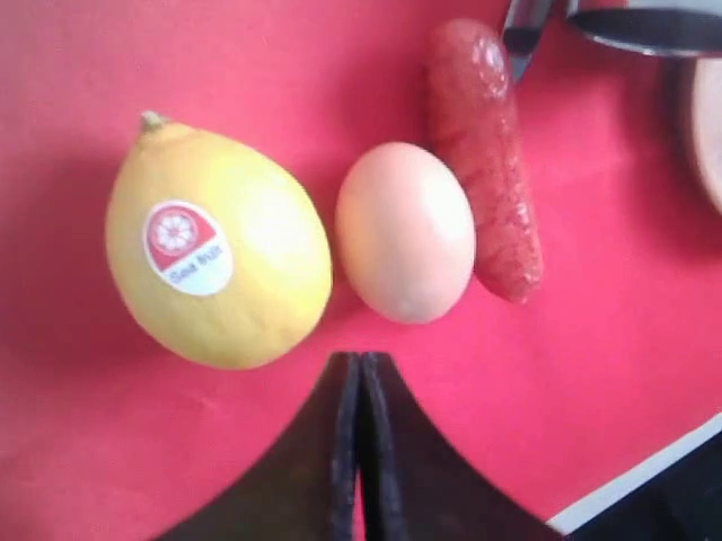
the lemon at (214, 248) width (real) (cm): 6
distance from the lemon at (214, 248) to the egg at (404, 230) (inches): 2
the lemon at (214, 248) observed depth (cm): 12
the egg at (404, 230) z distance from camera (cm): 15
